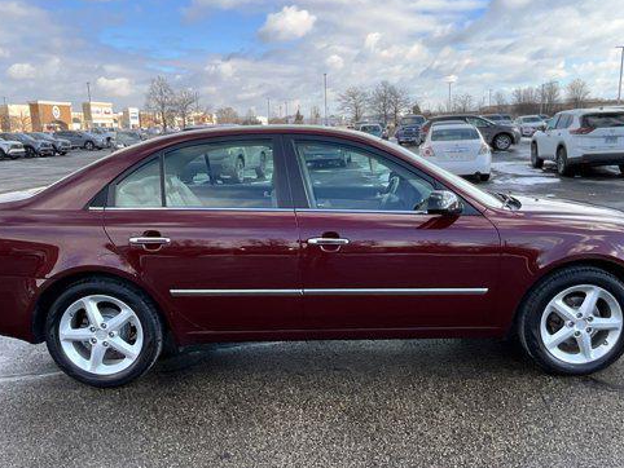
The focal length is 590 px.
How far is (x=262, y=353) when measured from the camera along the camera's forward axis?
4.30 m

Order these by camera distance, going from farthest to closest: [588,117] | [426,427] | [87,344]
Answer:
[588,117], [87,344], [426,427]

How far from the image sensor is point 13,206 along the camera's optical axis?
3714 mm

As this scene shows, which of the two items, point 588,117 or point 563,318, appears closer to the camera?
point 563,318

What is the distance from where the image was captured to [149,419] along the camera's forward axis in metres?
3.33

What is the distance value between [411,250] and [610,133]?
45.3ft

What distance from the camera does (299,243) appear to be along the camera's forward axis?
349 centimetres

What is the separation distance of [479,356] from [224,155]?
7.34 feet

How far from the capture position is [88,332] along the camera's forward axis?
366 centimetres

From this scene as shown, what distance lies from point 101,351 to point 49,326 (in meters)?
0.35

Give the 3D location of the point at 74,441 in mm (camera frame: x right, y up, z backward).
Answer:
(-1267, -1109, -3119)

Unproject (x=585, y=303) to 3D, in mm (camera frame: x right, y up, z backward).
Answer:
(1724, -436, -3648)

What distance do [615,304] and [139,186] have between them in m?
3.07

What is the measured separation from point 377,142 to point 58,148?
149 ft

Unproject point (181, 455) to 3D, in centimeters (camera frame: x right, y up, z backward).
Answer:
(-66, -113, -296)

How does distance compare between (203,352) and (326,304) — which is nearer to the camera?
(326,304)

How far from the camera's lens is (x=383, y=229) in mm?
3508

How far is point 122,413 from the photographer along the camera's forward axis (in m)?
3.42

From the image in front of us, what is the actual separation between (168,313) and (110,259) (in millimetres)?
477

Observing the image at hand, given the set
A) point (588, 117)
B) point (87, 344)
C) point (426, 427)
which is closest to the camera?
point (426, 427)

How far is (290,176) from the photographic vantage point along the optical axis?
3.65 metres

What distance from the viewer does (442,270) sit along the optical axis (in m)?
3.53

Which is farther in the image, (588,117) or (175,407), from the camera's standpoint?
(588,117)
